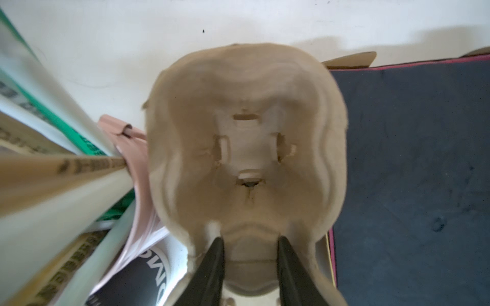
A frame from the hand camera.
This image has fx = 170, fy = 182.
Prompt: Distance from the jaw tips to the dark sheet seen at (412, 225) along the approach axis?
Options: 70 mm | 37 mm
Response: 37 mm

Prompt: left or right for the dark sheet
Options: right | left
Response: right

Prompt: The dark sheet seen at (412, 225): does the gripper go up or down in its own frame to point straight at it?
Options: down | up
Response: down

